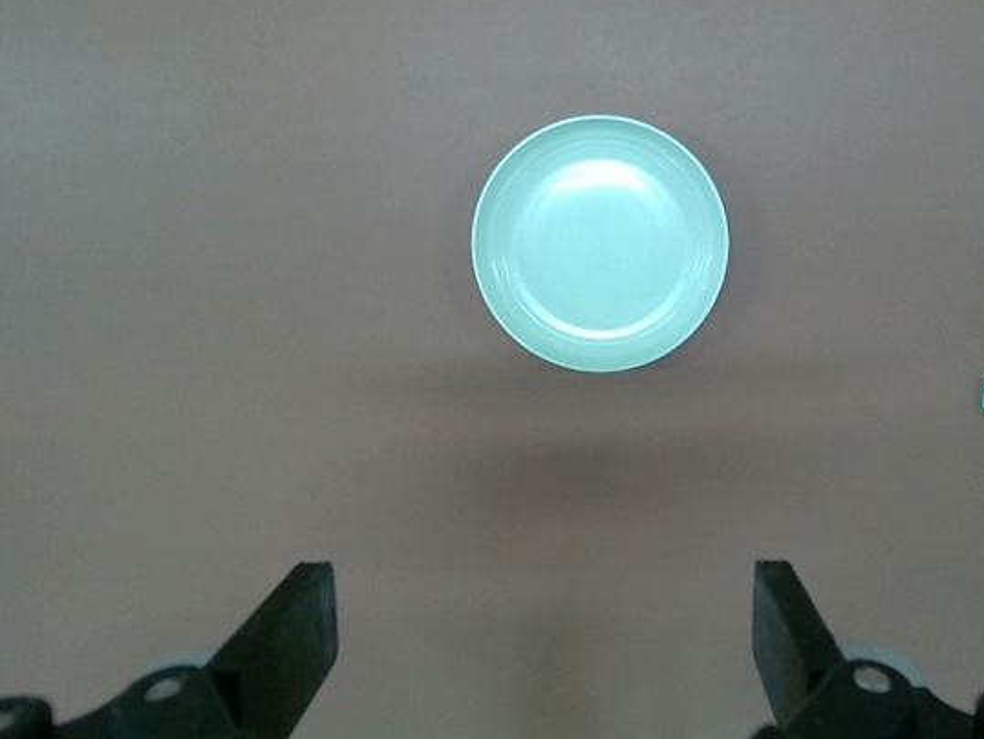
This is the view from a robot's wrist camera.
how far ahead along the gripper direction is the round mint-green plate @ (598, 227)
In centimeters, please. 40.8
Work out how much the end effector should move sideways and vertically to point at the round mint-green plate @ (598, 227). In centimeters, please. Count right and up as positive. 1.6, 9.1
